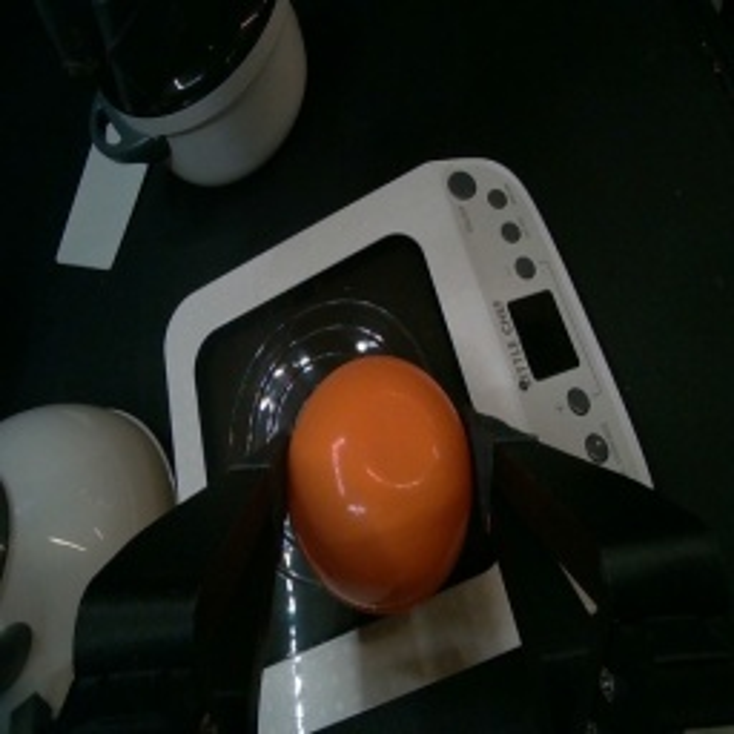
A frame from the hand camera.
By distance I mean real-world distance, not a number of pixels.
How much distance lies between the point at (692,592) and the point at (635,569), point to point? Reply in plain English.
That's roughly 10 millimeters.
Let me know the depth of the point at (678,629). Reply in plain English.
It's 71 millimeters away.
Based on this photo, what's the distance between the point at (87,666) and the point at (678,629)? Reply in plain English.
Close to 93 millimeters.
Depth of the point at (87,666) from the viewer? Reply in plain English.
It's roughly 68 millimeters from the lens.
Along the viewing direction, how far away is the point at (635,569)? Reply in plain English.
I'd estimate 72 millimeters.
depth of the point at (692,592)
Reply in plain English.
About 72 millimeters from the camera.
